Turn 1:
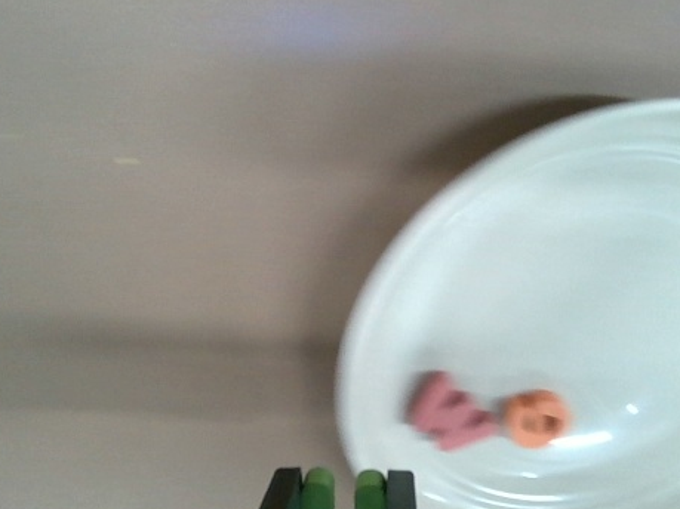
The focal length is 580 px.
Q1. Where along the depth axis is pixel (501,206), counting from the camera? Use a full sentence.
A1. Relative to the camera, pixel (501,206) sits at a depth of 18.5 cm.

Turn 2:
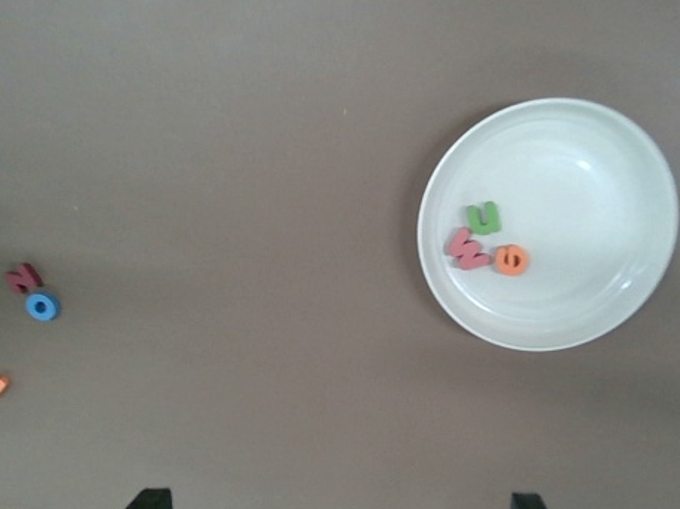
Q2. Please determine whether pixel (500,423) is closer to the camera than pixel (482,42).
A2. no

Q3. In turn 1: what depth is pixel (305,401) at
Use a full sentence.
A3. The z-distance from the camera to pixel (305,401) is 22.4 cm.

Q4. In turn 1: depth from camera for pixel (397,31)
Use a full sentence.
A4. From where the picture was taken, pixel (397,31) is about 17.3 cm away.

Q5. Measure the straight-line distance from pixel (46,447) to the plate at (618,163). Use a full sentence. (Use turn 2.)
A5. The distance from pixel (46,447) to the plate at (618,163) is 58.2 cm.

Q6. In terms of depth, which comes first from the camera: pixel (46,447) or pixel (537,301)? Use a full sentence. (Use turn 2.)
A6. Out of pixel (46,447) and pixel (537,301), closest to the camera is pixel (537,301).

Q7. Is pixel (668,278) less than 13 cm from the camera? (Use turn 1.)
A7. no

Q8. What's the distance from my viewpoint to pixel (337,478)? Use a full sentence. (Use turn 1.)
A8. The camera sees pixel (337,478) at a depth of 24.1 cm.

